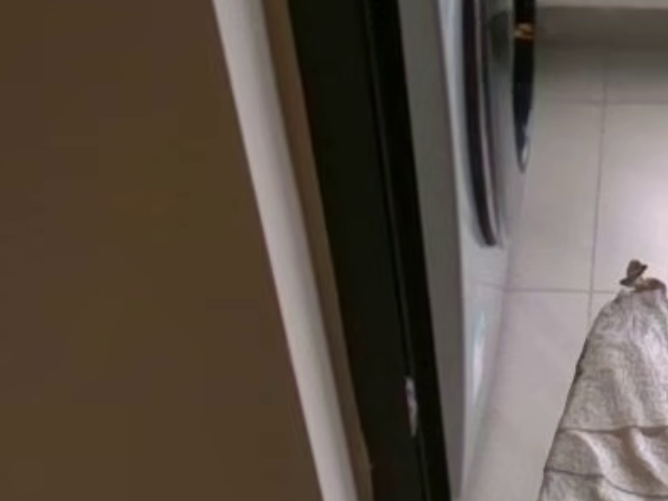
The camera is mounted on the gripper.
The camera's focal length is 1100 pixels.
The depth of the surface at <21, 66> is 0.629 m.
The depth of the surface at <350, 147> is 0.713 m.
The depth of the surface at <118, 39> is 0.599 m.
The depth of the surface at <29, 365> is 0.787 m.
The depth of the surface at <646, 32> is 2.829 m.
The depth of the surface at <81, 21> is 0.598 m.
